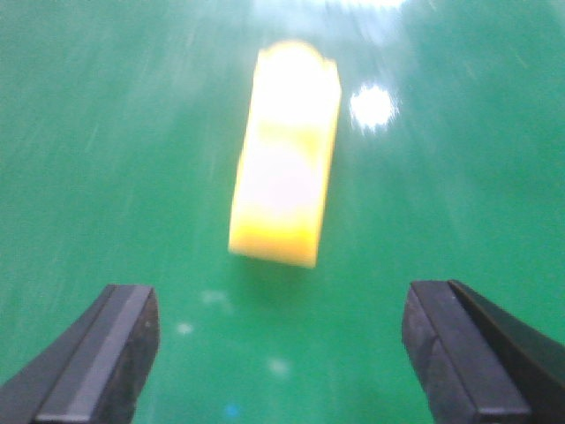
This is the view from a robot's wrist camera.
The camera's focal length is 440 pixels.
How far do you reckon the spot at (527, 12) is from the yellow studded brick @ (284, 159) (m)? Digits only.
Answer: 0.14
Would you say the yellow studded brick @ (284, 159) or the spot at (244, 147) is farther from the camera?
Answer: spot at (244, 147)
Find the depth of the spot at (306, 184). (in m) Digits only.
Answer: 0.17
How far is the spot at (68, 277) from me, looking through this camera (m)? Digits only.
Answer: 0.20
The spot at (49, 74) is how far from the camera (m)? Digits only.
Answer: 0.21
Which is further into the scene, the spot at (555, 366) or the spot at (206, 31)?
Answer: spot at (206, 31)
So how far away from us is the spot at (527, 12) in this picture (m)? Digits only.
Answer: 0.21
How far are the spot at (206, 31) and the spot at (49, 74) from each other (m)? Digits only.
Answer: 0.08
